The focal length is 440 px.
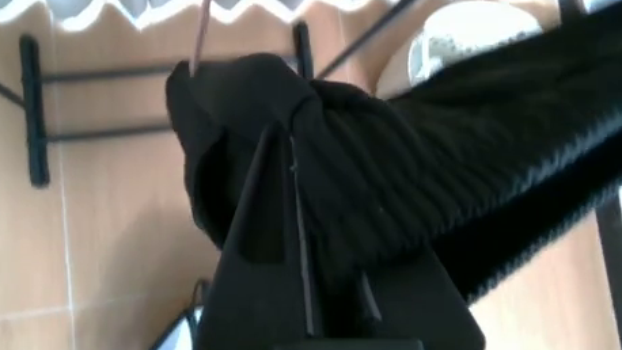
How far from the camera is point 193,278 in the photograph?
1.194m

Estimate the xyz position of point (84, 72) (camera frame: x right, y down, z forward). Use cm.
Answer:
(-61.9, -28.0, 115.2)

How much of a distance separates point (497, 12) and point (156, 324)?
1.208 metres

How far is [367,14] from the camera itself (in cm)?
141.1

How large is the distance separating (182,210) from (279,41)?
1.886 ft

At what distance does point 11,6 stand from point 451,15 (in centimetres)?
116.1

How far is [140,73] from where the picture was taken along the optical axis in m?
1.191

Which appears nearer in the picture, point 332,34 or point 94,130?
point 94,130

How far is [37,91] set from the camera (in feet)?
3.611

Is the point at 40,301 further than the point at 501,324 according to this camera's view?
No

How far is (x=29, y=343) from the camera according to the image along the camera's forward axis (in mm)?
1070

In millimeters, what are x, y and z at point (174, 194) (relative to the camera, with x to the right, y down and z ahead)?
(-377, 54, 1200)

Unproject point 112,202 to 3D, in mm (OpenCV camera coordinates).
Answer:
(-532, 74, 1152)

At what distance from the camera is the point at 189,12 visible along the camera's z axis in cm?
125.1

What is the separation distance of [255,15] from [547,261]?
4.016 feet

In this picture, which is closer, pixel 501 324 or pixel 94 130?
pixel 94 130

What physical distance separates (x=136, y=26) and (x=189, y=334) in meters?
0.839

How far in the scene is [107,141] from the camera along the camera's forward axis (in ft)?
3.813

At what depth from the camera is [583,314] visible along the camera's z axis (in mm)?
1535

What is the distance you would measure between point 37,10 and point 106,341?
0.906 metres

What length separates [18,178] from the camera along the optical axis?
43.05 inches
